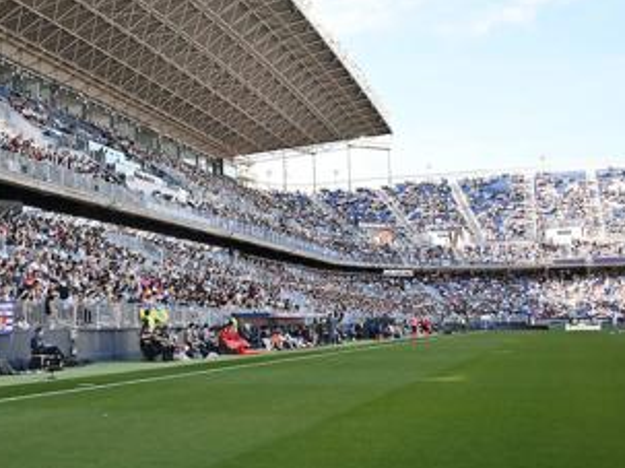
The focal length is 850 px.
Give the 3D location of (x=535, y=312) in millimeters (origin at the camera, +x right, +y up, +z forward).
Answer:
(18939, -6658, 77243)

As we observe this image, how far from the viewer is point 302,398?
14.5 meters

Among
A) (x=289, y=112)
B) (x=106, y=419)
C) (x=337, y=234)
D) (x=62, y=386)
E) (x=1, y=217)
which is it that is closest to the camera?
(x=106, y=419)

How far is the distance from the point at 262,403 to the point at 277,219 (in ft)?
182

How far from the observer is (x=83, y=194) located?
38.6 m

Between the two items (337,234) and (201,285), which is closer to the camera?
(201,285)

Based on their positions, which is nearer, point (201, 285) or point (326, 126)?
point (201, 285)

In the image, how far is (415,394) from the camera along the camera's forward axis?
15.1 metres

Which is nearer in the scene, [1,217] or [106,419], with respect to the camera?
[106,419]

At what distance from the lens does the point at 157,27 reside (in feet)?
145

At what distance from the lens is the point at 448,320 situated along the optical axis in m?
71.6

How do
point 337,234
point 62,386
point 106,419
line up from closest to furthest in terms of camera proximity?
point 106,419, point 62,386, point 337,234

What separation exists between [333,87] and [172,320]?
104ft

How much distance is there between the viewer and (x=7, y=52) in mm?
42291

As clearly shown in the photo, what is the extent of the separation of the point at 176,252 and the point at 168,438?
38223 millimetres

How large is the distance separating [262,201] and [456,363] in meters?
48.1

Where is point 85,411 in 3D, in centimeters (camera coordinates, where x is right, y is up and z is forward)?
(-344, -270, 1264)

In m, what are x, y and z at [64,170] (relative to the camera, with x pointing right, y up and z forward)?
(-11.18, 2.88, 37.11)

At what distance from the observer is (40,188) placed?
35.2 meters

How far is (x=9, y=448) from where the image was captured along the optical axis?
8.97 metres

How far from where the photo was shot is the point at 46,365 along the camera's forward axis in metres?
23.1

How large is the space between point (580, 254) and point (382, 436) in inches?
2972

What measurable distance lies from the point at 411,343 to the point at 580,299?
39777 mm
